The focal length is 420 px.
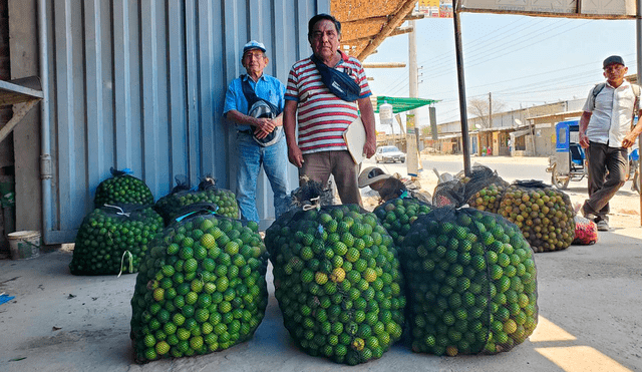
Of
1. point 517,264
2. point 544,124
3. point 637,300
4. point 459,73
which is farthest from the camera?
point 544,124

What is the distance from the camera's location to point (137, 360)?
1.76 metres

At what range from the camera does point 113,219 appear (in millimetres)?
3230

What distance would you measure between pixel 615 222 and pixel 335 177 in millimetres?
4730

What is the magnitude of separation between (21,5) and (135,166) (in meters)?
1.92

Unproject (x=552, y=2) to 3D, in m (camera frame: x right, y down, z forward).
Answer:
(2.83, -2.25, 5.14)

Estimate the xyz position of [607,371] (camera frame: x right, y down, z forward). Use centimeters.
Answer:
(113, 73, 166)

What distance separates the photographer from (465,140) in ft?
16.9

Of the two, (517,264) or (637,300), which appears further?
(637,300)

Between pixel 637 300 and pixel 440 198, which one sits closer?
pixel 637 300

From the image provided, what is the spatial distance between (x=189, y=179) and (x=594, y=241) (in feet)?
13.7

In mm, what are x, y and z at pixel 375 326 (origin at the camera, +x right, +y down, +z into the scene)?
(228, 586, 1752)

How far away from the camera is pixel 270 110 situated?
412 cm

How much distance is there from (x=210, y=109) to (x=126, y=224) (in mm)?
1742

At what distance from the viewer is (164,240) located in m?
1.86

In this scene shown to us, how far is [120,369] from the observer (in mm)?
1727

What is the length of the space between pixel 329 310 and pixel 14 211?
13.1 ft

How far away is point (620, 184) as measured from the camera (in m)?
4.75

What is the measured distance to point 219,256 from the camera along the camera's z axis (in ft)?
6.03

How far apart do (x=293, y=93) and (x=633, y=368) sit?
8.66 feet

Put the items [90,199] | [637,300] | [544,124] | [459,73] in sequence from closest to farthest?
[637,300], [90,199], [459,73], [544,124]

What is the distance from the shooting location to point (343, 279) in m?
1.72

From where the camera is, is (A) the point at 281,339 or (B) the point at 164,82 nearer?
(A) the point at 281,339
